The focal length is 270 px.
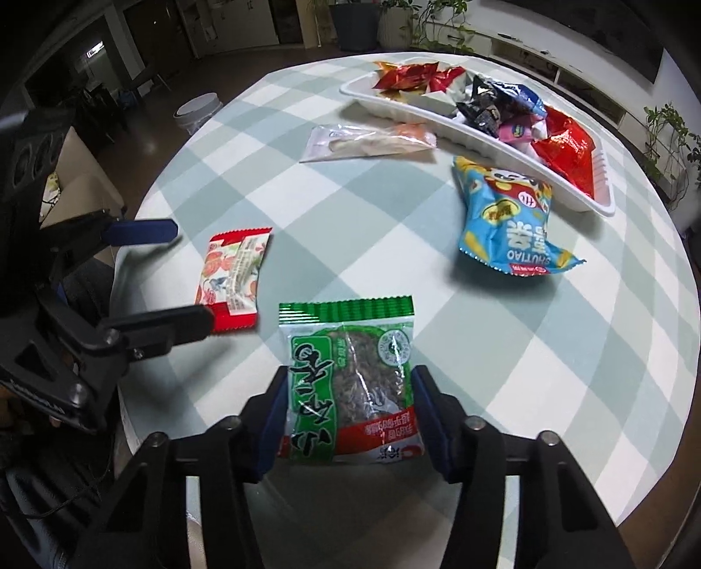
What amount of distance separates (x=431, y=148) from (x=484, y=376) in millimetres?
166

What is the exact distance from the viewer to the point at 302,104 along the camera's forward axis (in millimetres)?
245

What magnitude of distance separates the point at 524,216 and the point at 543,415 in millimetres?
109

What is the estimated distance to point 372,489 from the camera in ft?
0.35

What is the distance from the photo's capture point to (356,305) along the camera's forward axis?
0.405ft

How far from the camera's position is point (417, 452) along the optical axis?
0.11m

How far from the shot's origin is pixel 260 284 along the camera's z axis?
15.1cm

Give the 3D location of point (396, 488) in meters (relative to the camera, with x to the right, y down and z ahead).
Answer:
(0.022, 0.088, 0.105)

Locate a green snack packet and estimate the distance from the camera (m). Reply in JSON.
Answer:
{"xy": [350, 381], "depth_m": 0.113}

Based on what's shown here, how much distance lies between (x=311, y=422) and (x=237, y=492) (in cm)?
6.1

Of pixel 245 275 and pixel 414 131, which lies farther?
pixel 414 131

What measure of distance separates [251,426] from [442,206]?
165 millimetres

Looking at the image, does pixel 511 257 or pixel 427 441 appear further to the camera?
pixel 511 257

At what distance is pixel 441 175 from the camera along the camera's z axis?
176 mm

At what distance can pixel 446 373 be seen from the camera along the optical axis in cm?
12.2

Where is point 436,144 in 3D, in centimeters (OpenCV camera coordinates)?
(7.3, -13.7, 19.3)

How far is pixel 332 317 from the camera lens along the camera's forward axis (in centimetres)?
12.1

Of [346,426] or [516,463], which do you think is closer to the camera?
[516,463]
